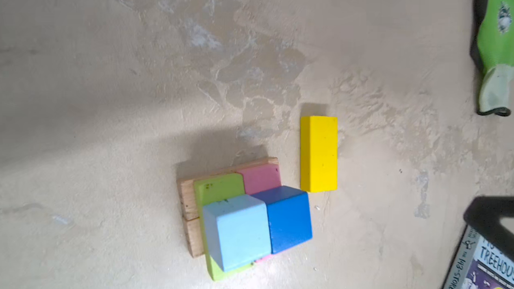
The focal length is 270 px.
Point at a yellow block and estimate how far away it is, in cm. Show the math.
Position in the image: (317, 127)
Endpoints: (300, 154), (337, 154)
Size in pixels = 337 - 300 = 37 px
Actual size ~ 3.3 cm
Distance from the camera = focal length * actual size / size in pixels = 270 * 3.3 / 37 = 24.1 cm
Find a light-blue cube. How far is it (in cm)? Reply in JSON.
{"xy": [235, 217], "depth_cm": 14.9}
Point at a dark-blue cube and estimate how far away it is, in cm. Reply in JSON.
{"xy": [287, 201], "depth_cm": 16.5}
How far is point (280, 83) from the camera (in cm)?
22.9
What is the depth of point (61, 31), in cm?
15.6
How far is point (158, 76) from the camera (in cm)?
18.2
